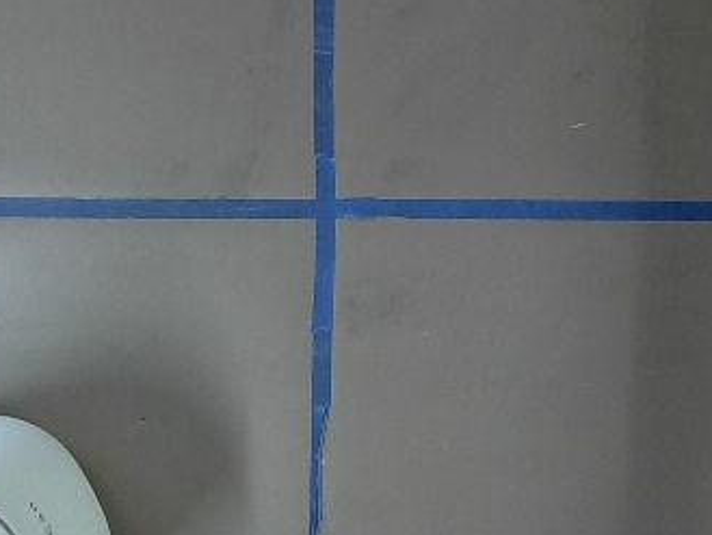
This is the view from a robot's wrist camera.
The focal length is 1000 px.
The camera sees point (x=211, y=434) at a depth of 20 inches.
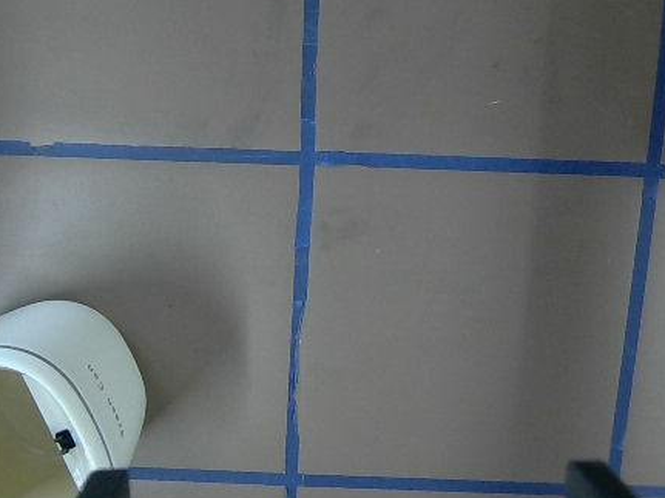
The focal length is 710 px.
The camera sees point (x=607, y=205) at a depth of 20 inches.
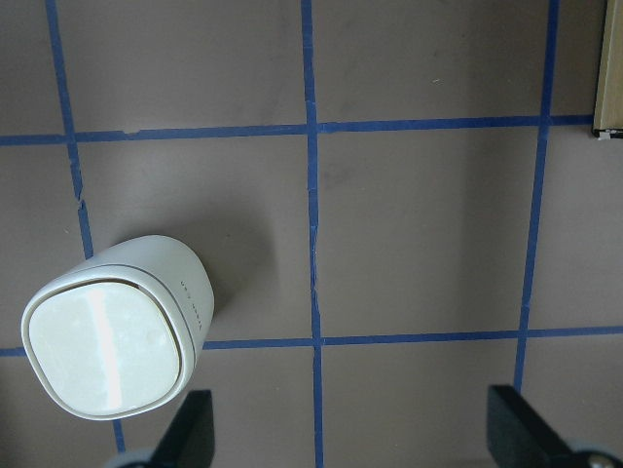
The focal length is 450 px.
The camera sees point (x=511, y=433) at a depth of 5 inches.
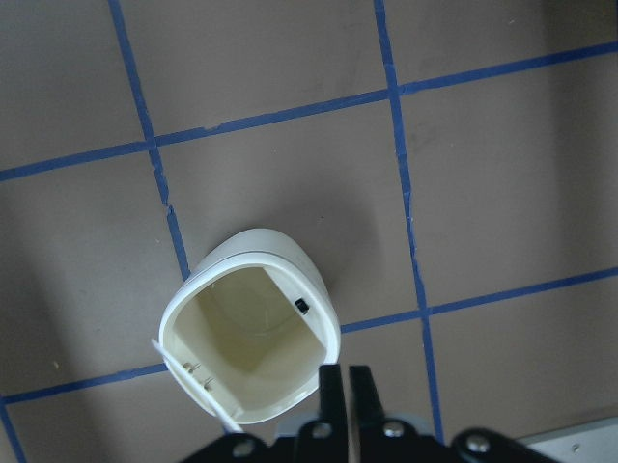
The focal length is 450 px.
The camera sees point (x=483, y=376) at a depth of 21 inches.
